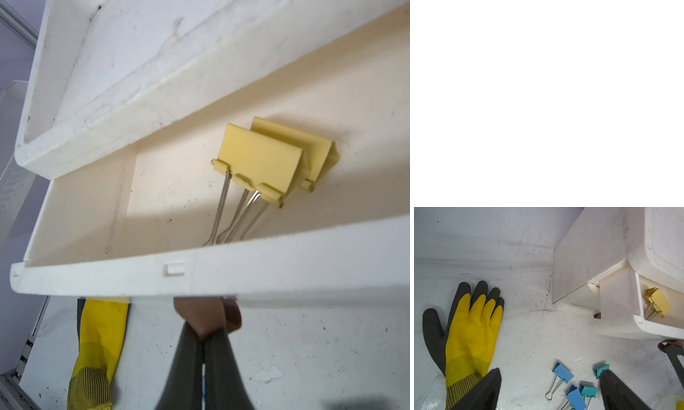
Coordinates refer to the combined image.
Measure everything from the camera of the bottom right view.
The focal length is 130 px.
How far across, left or right, is the blue clips at (563, 373) from the jaws?
a. left by 2.7 cm
b. right by 2.7 cm
b.
Along the gripper's pointing direction, how far is the fingertip plane from the blue clips at (563, 373)?
a. 32.5 cm
b. 15.0 cm
b.
